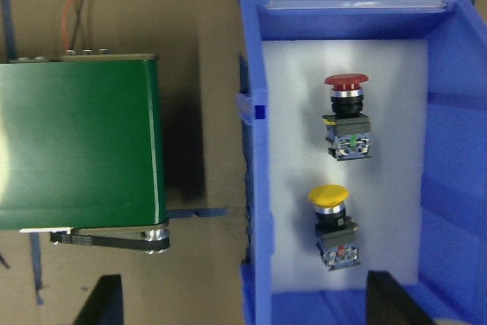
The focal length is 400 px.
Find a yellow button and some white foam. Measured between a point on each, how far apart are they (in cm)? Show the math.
Yellow button: at (326, 196), depth ≈ 38.1 cm
White foam: at (382, 183), depth ≈ 40.9 cm
Offset across the image ≈ 6.5 cm
Depth offset = 40.9 - 38.1 = 2.8 cm
Distance = sqrt(offset across the image^2 + depth offset^2) = sqrt(6.5^2 + 2.8^2) = 7.1 cm
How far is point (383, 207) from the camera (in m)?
0.41
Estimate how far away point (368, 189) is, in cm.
40.9
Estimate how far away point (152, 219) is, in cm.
36.6
